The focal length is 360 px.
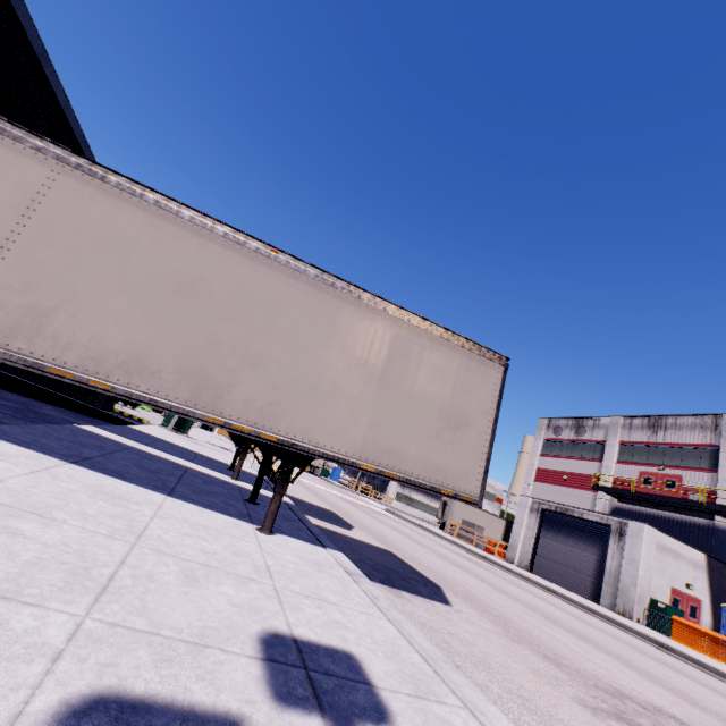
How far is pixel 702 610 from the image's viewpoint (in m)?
20.7

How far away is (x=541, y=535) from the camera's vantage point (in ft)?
83.5

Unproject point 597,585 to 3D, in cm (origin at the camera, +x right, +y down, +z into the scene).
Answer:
(1353, 1288, 2097)

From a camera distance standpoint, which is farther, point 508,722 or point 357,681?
point 508,722

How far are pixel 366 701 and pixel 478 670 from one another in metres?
2.78

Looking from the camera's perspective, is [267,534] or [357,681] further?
[267,534]

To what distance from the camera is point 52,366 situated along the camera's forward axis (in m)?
4.39

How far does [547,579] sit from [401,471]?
2449 cm

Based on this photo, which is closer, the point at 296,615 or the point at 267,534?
the point at 296,615

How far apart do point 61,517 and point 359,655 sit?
101 inches

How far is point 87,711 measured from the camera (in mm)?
1340

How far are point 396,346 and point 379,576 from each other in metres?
4.27

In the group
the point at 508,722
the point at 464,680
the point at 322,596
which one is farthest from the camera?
the point at 322,596

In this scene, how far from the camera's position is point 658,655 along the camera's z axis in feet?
38.8

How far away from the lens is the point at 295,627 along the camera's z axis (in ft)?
8.79

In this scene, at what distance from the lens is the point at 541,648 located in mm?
6340

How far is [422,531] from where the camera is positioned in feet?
88.0

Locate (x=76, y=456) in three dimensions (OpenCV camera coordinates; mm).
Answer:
(-4056, 1325, 5141)

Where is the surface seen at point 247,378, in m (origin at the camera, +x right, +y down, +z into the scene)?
(-1.66, 0.22, 5.24)

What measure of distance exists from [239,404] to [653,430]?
3556 centimetres

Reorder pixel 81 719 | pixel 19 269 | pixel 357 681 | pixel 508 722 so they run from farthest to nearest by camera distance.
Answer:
pixel 19 269 > pixel 508 722 > pixel 357 681 > pixel 81 719

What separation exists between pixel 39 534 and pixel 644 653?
15.4 meters

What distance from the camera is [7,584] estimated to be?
6.08ft
